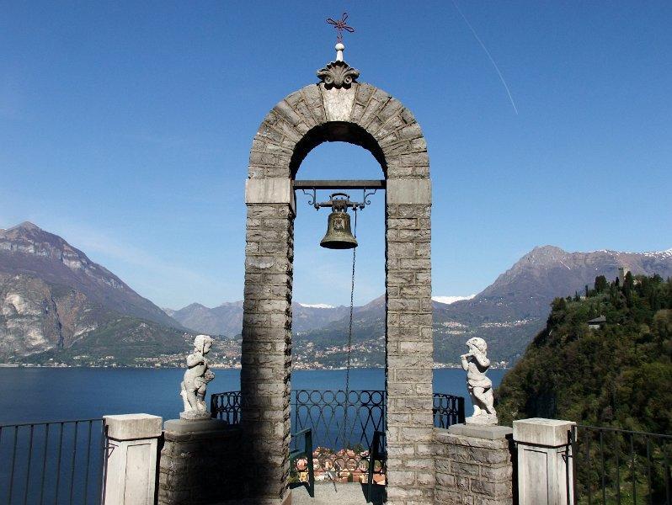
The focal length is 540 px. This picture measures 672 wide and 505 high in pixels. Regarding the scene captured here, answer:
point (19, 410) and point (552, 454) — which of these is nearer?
point (552, 454)

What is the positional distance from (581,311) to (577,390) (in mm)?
17064

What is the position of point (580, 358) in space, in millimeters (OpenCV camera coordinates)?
(28382, 12261, 62625)

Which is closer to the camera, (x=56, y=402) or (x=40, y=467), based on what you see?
(x=40, y=467)

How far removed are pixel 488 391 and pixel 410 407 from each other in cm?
98

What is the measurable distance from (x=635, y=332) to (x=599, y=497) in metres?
27.7

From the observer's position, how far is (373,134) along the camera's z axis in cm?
735

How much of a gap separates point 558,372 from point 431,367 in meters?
64.4

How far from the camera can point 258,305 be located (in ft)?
23.3

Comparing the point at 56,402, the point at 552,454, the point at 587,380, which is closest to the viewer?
the point at 552,454

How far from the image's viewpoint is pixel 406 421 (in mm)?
6777

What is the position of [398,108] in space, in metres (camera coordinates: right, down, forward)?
(0.85, -1.95, 7.34)

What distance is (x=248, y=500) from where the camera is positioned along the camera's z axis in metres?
6.74

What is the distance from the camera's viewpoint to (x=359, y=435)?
4778cm

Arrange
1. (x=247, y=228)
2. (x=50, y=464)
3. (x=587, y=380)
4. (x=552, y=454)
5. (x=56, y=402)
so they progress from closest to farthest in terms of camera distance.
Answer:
(x=552, y=454) → (x=247, y=228) → (x=50, y=464) → (x=587, y=380) → (x=56, y=402)

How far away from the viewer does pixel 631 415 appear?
159 ft

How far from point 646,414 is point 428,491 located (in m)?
48.3

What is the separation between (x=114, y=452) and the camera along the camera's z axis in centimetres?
630

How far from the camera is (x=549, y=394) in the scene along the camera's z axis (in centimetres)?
6450

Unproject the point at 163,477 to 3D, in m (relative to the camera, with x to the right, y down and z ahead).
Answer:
(-2.10, 2.75, 6.58)

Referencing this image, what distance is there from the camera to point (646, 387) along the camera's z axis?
1889 inches

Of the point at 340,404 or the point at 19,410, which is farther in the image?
the point at 19,410

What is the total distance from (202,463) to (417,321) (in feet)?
10.5
